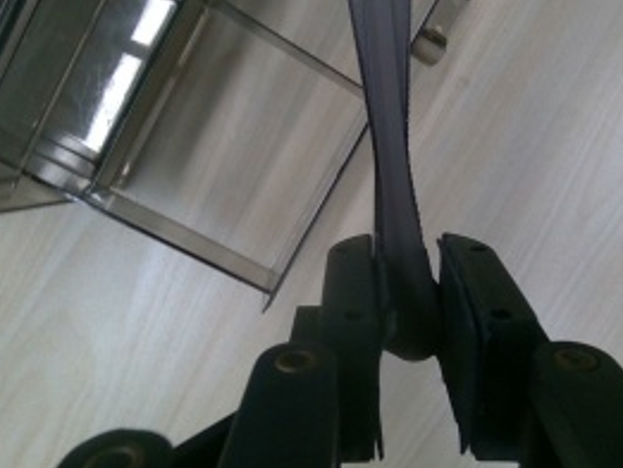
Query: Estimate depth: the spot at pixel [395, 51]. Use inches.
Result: Roughly 3.4 in from the viewpoint.
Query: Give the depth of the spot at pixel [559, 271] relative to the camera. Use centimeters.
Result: That's 23.0 cm.
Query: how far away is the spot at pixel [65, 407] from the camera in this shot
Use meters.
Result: The spot at pixel [65, 407] sits about 0.235 m away.
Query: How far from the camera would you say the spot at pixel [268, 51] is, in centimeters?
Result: Close to 21.4 cm.
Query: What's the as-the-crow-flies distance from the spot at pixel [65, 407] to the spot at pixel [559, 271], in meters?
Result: About 0.230 m, straight-line.
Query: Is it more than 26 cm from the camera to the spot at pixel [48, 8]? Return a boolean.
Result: false
